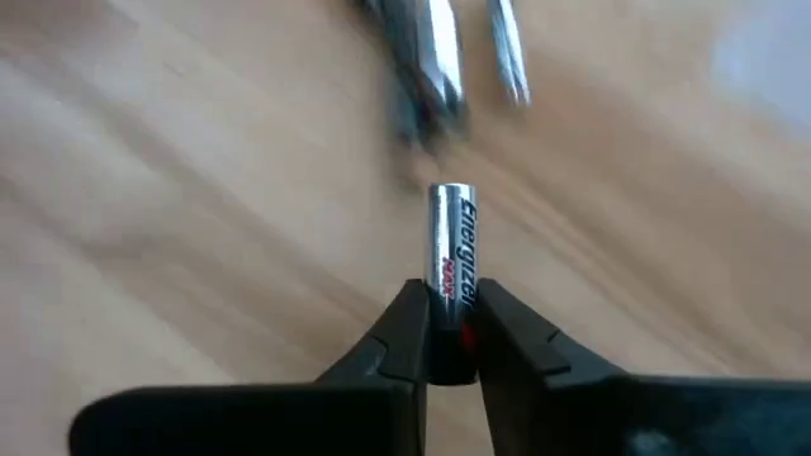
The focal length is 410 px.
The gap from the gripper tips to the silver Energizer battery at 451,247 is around 2 centimetres.
